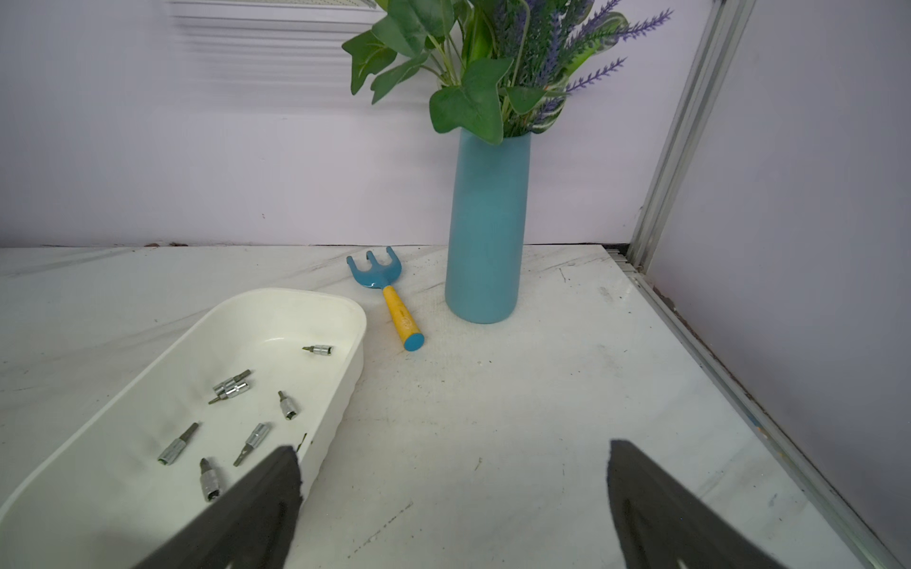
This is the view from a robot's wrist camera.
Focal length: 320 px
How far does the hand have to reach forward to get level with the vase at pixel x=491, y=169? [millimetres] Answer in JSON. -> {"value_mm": 262}
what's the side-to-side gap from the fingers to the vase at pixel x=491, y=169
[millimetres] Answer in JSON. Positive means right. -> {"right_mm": 38}
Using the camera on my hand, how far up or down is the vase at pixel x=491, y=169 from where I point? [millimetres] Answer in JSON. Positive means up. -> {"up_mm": 38}
